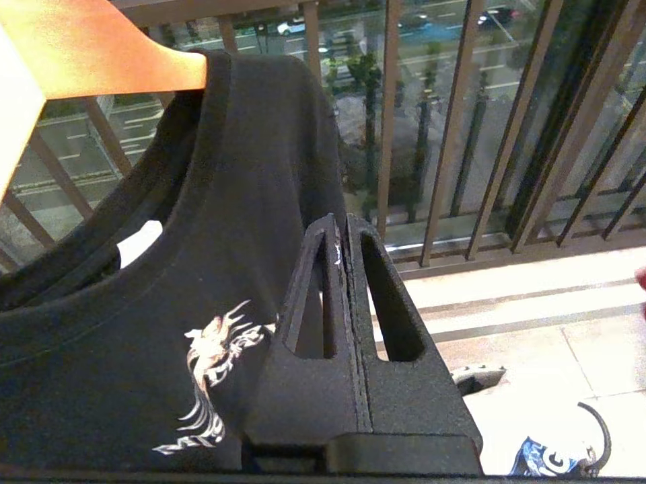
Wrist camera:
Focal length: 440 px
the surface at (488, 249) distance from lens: 1258 millimetres
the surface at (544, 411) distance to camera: 947 millimetres
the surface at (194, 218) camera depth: 287 millimetres
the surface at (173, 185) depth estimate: 280 millimetres
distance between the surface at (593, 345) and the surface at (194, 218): 1532 millimetres
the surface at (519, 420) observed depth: 949 millimetres
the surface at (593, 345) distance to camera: 1437 millimetres
